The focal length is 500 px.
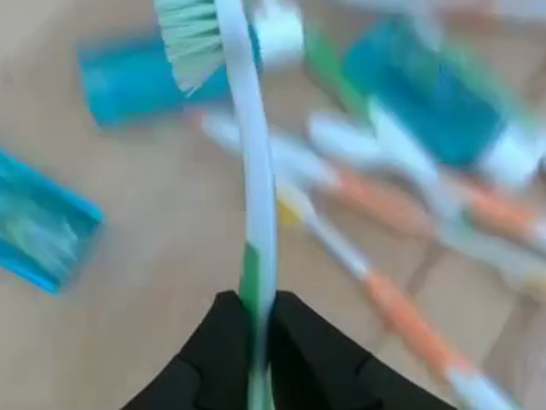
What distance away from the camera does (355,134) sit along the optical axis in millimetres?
227

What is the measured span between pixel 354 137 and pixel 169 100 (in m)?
0.082

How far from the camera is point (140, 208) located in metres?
0.203

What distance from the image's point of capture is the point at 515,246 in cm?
24.8

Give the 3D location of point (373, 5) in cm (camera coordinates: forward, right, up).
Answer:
(24.8, 4.6, 9.4)

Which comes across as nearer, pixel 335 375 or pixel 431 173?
pixel 335 375

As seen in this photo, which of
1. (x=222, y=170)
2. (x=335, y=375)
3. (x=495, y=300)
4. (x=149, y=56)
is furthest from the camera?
(x=495, y=300)

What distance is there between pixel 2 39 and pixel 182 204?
102 millimetres

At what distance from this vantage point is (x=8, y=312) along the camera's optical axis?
0.182m

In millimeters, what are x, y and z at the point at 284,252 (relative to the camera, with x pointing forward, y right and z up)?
(216, 4, -20)

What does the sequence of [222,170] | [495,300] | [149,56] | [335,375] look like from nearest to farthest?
[335,375]
[149,56]
[222,170]
[495,300]

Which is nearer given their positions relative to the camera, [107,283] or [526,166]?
[107,283]

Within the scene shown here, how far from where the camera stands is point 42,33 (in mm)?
203

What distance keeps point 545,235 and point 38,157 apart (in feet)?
0.753

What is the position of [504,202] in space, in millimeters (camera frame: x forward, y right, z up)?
(245, 105, 1)

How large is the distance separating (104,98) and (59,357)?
10.3cm

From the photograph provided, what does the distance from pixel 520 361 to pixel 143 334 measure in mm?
168

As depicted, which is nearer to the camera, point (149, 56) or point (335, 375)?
point (335, 375)

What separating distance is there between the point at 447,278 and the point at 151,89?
0.501 ft

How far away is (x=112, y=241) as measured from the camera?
0.198 m

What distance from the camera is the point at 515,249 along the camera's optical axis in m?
0.247

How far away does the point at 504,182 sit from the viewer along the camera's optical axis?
0.766ft

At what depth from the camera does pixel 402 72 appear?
0.224 meters
